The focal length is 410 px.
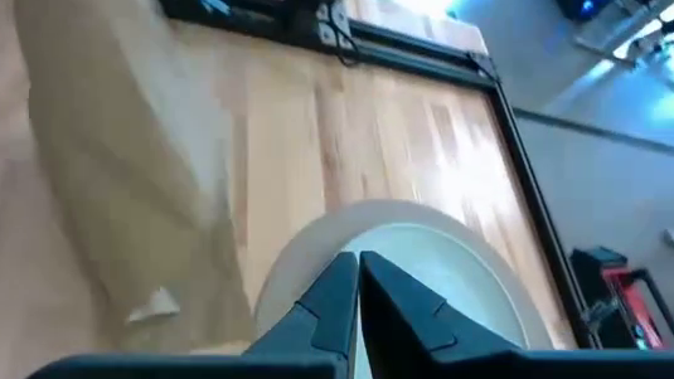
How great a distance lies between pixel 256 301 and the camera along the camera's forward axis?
0.400 metres

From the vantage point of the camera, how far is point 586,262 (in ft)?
4.179

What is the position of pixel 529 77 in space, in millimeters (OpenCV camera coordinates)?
(1158, -673, 2501)

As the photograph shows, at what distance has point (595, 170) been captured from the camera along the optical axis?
2252 mm

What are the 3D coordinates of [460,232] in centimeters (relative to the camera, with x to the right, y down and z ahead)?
(16.4, 5.7, 54.9)

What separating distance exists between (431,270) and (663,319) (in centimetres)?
112.6

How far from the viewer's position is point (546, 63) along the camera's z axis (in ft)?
8.747

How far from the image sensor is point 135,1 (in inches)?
9.91

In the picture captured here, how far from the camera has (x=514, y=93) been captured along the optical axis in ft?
7.694

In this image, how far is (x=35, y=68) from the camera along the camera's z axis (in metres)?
0.249

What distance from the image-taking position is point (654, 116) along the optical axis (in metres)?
2.870

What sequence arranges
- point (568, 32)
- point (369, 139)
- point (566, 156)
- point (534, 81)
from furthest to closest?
point (568, 32) > point (534, 81) > point (566, 156) > point (369, 139)

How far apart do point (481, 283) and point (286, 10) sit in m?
0.449

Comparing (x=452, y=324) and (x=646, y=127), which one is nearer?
(x=452, y=324)

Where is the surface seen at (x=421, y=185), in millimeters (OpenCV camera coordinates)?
(115, -5, 564)

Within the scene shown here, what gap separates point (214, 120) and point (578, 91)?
2.789m

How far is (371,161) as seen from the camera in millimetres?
551

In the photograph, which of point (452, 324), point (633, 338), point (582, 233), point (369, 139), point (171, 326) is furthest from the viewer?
point (582, 233)

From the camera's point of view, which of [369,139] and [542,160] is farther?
[542,160]

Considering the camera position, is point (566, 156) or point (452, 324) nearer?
point (452, 324)

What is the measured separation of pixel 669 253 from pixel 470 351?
2707 millimetres

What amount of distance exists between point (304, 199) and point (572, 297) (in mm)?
387

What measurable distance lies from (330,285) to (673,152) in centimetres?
344.0
